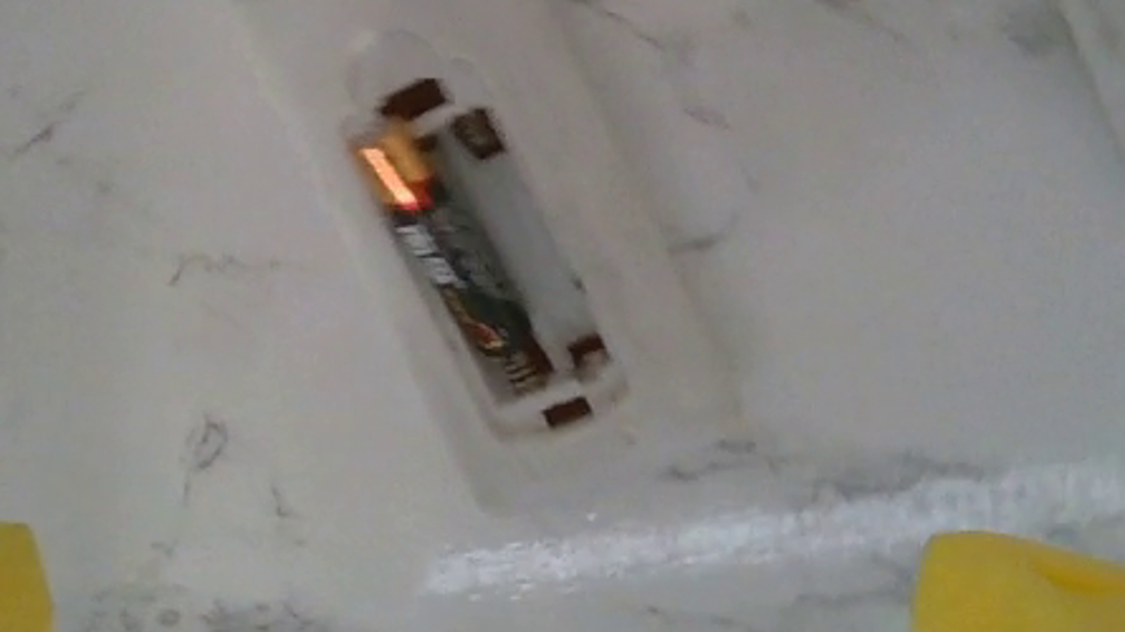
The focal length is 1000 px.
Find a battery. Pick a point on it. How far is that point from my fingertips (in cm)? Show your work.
Where the fingertips would meet: at (481, 581), depth ~ 9.3 cm
Battery: at (438, 233), depth ~ 15.8 cm
Ahead = object depth - fingertip depth = 15.8 - 9.3 = 6.5 cm
Right of the fingertips ~ -0.6 cm
Down from the fingertips ~ -3.0 cm
Straight-line distance = sqrt(ahead**2 + right**2 + down**2) = sqrt(6.5**2 + (-0.6)**2 + (-3.0)**2) = 7.2 cm
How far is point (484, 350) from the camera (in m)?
0.163
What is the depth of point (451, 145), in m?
0.158
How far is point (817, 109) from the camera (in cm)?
16.3
